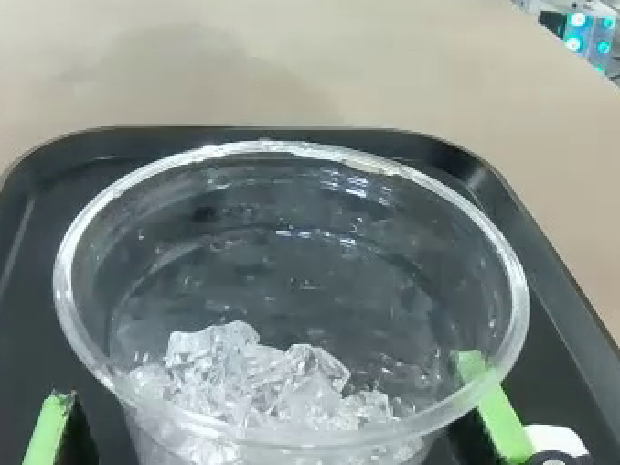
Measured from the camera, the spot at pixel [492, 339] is 4.9 in away.
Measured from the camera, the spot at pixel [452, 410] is 4.1 in away.
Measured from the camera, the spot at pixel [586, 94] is 20.4 in away.
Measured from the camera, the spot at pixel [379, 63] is 20.4 in away.
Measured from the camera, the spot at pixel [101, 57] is 18.9 in away.
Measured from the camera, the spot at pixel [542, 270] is 11.8 in away.
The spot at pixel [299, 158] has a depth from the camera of 6.1 in.
